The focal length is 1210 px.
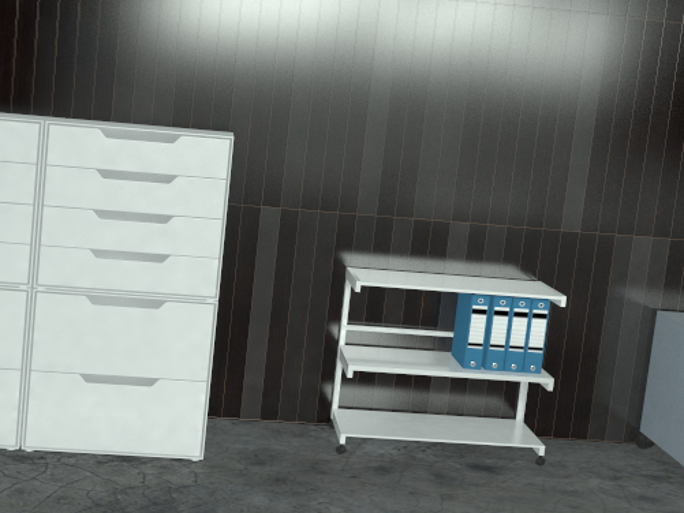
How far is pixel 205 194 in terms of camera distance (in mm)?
4198

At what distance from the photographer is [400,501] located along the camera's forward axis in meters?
4.11

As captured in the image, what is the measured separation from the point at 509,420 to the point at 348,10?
1798mm

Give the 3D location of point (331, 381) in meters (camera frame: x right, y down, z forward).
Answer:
(-0.04, 0.51, 4.97)

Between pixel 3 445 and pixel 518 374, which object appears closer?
pixel 3 445

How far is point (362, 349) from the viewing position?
4848mm

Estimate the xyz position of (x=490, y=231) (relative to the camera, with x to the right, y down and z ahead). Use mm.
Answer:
(605, -103, 4923)

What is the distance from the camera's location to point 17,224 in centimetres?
415

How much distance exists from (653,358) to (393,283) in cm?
123

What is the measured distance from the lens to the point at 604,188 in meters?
4.94

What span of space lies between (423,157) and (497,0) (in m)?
0.69

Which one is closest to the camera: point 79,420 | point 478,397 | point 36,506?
point 36,506

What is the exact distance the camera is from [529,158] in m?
4.89

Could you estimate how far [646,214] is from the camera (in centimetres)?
497

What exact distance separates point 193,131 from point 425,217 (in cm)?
105

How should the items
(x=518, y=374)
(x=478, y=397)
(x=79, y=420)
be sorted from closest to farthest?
1. (x=79, y=420)
2. (x=518, y=374)
3. (x=478, y=397)

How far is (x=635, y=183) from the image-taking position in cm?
495

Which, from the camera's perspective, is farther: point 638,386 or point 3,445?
point 638,386

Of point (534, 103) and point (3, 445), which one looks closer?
point (3, 445)

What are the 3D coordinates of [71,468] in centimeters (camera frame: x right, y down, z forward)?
(-92, 72, 415)

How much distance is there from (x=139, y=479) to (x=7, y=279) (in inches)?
32.6

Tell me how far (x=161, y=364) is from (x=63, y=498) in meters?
0.63

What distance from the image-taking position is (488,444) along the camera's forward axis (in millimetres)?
4646
